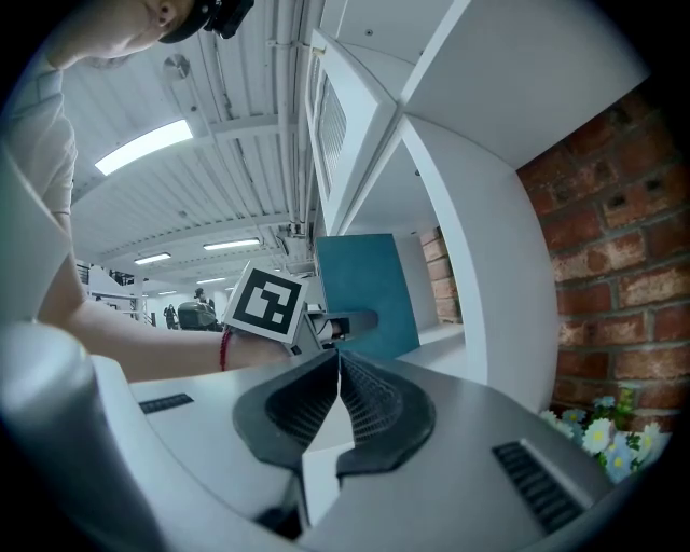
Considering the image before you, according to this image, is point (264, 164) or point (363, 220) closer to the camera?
point (363, 220)

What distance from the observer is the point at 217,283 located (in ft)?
12.031

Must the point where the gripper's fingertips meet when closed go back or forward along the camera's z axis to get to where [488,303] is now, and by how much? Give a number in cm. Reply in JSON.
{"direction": "back", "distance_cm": 3.1}

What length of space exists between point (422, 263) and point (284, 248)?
10.861 ft

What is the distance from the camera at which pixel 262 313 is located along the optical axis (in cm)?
13.4

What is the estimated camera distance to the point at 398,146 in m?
0.115

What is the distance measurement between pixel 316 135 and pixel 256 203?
259.6cm

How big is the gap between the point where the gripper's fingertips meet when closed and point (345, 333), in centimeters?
7.9

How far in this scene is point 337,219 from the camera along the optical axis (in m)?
0.282

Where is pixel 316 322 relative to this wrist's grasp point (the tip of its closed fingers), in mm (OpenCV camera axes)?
(-23, 0, 62)

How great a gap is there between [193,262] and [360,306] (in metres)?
4.814

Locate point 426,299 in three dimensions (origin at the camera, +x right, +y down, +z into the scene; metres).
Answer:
(0.199, 0.064, 0.372)

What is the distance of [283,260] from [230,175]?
6.816 ft

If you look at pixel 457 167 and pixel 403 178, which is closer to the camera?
pixel 457 167

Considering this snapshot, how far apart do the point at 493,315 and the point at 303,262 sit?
3225mm

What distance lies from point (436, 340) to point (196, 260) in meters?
4.867

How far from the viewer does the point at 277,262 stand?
3.500m

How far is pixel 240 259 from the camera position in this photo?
334.5cm

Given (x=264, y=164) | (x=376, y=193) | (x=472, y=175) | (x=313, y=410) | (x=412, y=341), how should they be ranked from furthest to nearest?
(x=264, y=164) > (x=412, y=341) > (x=376, y=193) > (x=472, y=175) > (x=313, y=410)

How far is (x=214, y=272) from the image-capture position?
3.441 metres

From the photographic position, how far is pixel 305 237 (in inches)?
125.15

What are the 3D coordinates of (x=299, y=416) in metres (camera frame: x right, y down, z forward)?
(-0.023, 0.072, 0.065)

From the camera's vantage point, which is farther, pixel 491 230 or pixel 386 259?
pixel 386 259

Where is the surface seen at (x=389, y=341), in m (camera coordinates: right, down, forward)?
(0.071, 0.107, 0.241)

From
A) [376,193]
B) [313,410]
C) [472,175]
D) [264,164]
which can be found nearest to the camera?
[313,410]

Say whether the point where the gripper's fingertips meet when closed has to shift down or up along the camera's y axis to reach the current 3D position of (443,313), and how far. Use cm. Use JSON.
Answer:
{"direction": "down", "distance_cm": 7.1}

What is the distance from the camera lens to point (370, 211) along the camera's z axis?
23.0cm
